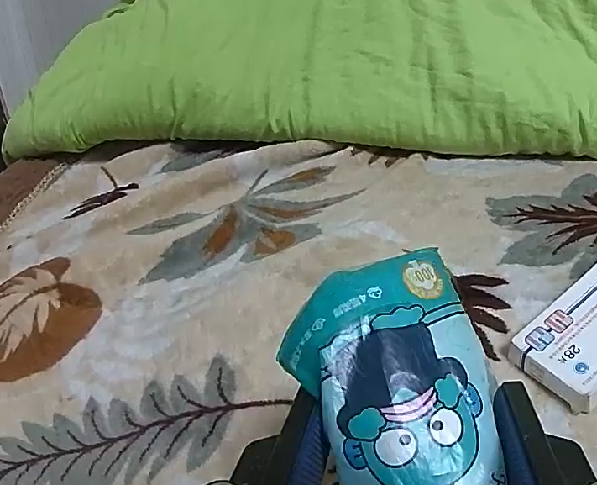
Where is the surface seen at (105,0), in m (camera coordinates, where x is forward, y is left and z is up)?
(0.872, 0.393, 0.456)

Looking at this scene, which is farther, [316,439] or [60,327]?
[60,327]

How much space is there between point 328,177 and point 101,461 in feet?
0.911

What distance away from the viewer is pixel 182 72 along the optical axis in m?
0.473

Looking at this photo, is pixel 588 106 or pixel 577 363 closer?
pixel 577 363

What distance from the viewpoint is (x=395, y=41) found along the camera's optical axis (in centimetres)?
43.5

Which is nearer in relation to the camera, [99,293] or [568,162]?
[99,293]

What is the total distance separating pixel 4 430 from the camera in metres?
0.243

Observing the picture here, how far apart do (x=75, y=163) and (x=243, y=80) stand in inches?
8.48

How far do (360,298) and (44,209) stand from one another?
0.444m

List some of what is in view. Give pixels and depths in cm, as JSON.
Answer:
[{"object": "teal tissue pack", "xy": [411, 424], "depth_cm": 9.5}, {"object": "plush leaf-patterned blanket", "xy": [97, 340], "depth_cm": 29.5}, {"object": "rumpled green duvet", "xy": [484, 22], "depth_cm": 42.3}]

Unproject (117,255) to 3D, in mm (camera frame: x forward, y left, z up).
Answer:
(364, 134, -9)

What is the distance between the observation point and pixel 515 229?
1.073 ft

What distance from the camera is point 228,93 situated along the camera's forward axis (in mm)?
463

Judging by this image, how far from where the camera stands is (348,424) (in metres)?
0.099

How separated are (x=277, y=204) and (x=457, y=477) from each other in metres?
0.311

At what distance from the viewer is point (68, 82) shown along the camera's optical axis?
0.529 meters

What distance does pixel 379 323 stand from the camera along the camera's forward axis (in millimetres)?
108
